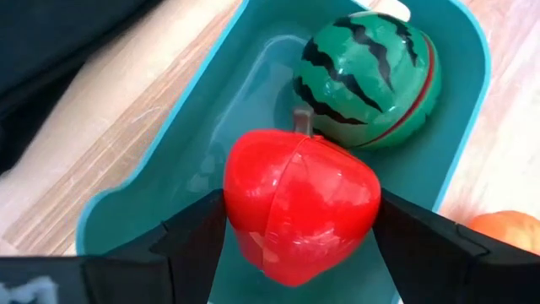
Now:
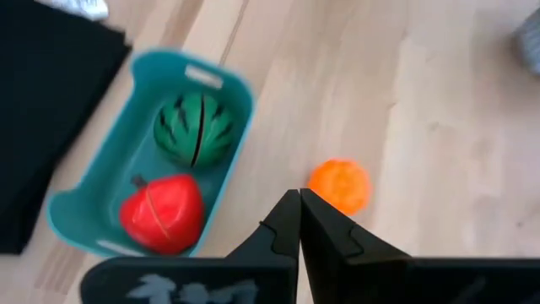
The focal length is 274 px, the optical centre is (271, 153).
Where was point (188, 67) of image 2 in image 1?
out of view
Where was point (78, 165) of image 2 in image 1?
[123, 72]
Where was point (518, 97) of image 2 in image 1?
out of view
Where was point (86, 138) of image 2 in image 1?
[149, 34]
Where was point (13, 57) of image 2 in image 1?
out of view
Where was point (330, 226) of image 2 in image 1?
on the gripper
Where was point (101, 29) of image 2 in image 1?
out of view
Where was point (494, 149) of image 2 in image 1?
out of view
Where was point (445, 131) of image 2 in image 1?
out of view
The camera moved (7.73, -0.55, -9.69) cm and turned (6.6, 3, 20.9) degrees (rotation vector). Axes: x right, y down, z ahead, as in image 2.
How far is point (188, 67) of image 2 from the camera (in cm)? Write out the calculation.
Same point in image 1: out of view, so can't triangulate
Estimated depth ≈ 22.3 cm
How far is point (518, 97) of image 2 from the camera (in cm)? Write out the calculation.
Same point in image 1: out of view, so can't triangulate
Estimated depth ≈ 33.2 cm
